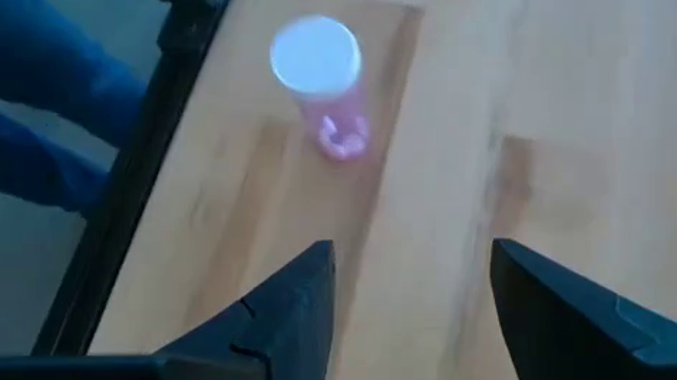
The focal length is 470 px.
Q: To center the gripper on the pink bottle at [320, 89], go left or right? Answer in JSON.
A: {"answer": "left"}
Q: Need the vertical delta between the gripper's pointing axis and the pink bottle at [320, 89] in tool coordinates. (in millimetres) Answer in JSON. Use signs: + is up.
A: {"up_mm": 32}
Q: What distance along the pointing axis separates the jaws from the pink bottle at [320, 89], in millimetres? Answer in JSON.
A: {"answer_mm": 40}
